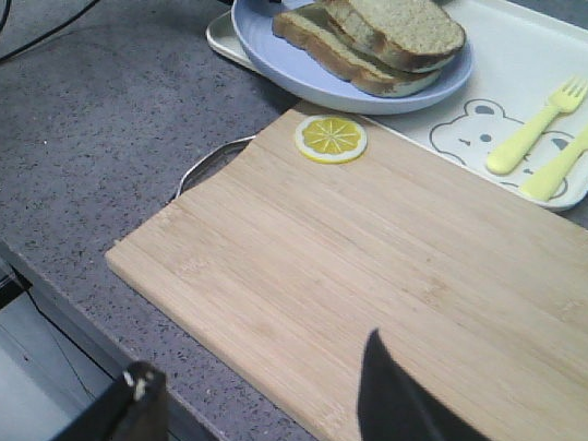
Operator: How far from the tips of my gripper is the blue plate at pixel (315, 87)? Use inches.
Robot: The fingertips are 14.2 inches from the blue plate.
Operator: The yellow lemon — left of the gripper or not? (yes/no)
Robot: no
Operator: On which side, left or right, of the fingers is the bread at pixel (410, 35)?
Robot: Right for the bread at pixel (410, 35).
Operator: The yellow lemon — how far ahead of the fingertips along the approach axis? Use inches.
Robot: Close to 13.4 inches.
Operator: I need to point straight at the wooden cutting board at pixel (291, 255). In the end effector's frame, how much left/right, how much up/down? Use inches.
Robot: You'd move 1.0 inches right and 2.4 inches down.
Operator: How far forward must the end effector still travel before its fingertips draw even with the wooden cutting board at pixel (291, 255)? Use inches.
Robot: It's 9.6 inches.
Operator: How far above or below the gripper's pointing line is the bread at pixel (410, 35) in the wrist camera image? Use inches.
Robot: Estimate: 3.1 inches up.
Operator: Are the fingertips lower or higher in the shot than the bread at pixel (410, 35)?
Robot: In the shot, the fingertips appear lower than the bread at pixel (410, 35).
